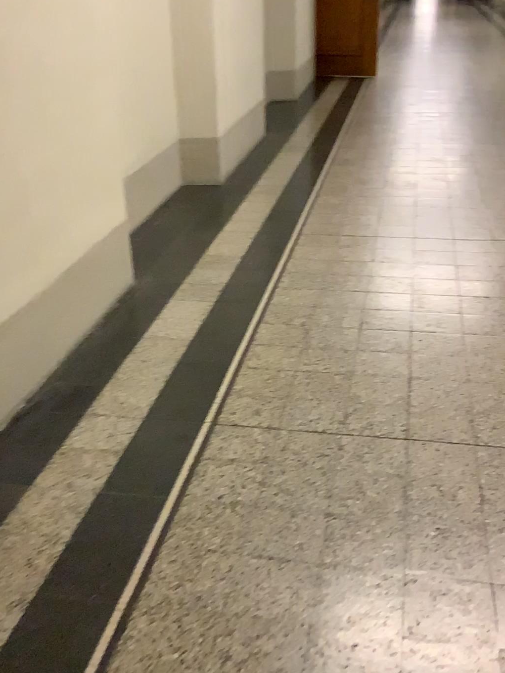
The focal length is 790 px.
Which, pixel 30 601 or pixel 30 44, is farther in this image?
pixel 30 44

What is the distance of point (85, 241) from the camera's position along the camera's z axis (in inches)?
126

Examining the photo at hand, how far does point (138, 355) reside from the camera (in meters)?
2.95

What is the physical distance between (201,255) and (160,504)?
2.07 m

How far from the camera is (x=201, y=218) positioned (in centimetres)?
464

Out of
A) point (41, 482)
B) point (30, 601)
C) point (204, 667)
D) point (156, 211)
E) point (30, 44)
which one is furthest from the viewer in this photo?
point (156, 211)

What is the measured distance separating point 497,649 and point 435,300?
1.97 metres

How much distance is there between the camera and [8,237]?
2508 mm

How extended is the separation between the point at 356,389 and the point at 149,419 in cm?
71

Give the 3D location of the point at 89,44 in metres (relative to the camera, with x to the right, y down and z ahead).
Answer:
(-0.62, -1.12, 3.08)

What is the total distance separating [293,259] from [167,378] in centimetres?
134

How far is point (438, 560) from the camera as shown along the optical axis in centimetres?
190

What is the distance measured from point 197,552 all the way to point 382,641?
0.52 meters

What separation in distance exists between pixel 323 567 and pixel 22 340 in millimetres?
1341

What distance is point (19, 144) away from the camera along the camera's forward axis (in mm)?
2551

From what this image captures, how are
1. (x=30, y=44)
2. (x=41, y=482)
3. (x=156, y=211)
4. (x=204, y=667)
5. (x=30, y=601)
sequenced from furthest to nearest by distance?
(x=156, y=211), (x=30, y=44), (x=41, y=482), (x=30, y=601), (x=204, y=667)

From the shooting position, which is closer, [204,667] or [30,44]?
[204,667]

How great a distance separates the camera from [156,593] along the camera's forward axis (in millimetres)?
1827

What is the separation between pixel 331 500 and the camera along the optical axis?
6.98ft

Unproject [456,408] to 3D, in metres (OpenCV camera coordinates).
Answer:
(0.67, 0.23, 2.56)

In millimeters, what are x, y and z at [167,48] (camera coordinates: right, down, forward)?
(-516, -1754, 4872)

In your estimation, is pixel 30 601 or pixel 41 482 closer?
pixel 30 601

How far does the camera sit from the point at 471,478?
222 centimetres
